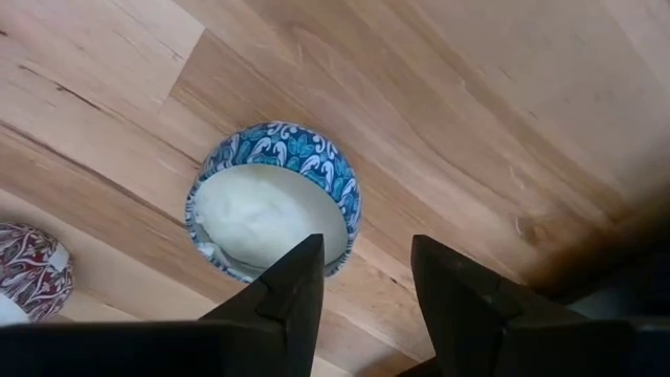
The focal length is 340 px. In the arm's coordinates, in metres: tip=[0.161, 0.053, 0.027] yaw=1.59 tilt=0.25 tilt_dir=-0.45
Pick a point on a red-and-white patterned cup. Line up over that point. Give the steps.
Red-and-white patterned cup: pixel (29, 273)
Spot straight below the gripper: (379, 166)
Offset right in the picture ≈ -0.170 m
Offset up in the picture ≈ -0.051 m
Picture right, in the arm's axes = (cos(yaw), sin(yaw)) = (cos(1.59), sin(1.59)) = (-0.019, 1.000)
Picture up, in the arm's axes = (-sin(yaw), cos(yaw)) = (-1.000, -0.019)
Move = offset right × picture right + offset up × picture up = -0.170 × (-0.019, 1.000) + (-0.051) × (-1.000, -0.019) = (0.054, -0.169) m
Target = tip + move = (0.161, 0.053) + (0.054, -0.169) = (0.215, -0.116) m
Distance to move = √(0.054² + (-0.169)²) = 0.177 m
Lined up already (within 0.02 m)? 0.177 ≥ 0.02, so no
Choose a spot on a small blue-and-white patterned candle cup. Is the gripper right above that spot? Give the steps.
Small blue-and-white patterned candle cup: pixel (274, 199)
Spot straight below the gripper: (379, 166)
Offset right in the picture ≈ -0.037 m
Offset up in the picture ≈ 0.006 m, after correcting for the viewing angle (in raw pixels, the point is below the landing spot)
Picture right, in the arm's axes = (cos(yaw), sin(yaw)) = (cos(1.59), sin(1.59)) = (-0.019, 1.000)
Picture up, in the arm's axes = (-sin(yaw), cos(yaw)) = (-1.000, -0.019)
Move = offset right × picture right + offset up × picture up = -0.037 × (-0.019, 1.000) + 0.006 × (-1.000, -0.019) = (-0.005, -0.037) m
Target = tip + move = (0.161, 0.053) + (-0.005, -0.037) = (0.156, 0.016) m
Distance to move = √((-0.005)² + (-0.037)²) = 0.037 m
Lined up (within 0.02 m)? 0.037 ≥ 0.02, so no
